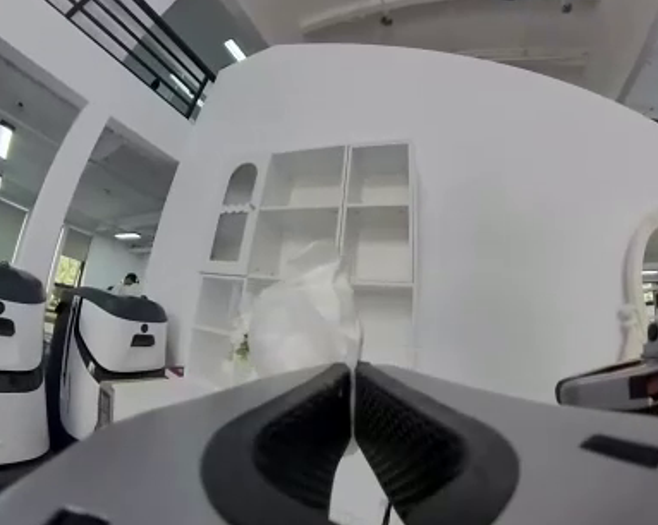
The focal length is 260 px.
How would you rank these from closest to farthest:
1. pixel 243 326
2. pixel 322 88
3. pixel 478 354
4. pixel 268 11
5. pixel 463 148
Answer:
pixel 243 326, pixel 478 354, pixel 463 148, pixel 322 88, pixel 268 11

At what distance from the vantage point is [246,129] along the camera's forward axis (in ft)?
6.06

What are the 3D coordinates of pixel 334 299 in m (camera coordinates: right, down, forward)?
(0.002, 0.018, 0.125)

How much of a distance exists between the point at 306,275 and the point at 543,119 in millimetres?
1658

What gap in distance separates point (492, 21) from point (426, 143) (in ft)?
14.85

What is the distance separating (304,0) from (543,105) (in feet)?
15.10

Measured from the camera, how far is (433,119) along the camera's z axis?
1265 mm

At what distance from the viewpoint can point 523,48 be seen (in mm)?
3195

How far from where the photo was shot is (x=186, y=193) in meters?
1.94

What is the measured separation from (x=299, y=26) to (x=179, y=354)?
538.1cm

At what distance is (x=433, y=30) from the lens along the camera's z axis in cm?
335.1

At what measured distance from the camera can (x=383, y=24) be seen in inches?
124.99

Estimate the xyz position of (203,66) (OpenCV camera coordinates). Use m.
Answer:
(-1.456, -2.183, 2.311)

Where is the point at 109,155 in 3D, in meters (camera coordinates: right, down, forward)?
(-2.378, -1.093, 2.187)

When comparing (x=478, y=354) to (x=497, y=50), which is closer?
(x=478, y=354)

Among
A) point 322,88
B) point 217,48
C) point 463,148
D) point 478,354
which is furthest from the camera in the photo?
point 217,48

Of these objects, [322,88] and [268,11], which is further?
[268,11]

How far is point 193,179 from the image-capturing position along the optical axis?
6.418ft

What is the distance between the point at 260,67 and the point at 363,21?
2992mm

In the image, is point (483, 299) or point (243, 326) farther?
point (483, 299)

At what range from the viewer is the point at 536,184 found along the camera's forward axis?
98.1 centimetres

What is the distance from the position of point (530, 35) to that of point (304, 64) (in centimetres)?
466.4

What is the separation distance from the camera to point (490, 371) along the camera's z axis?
911mm
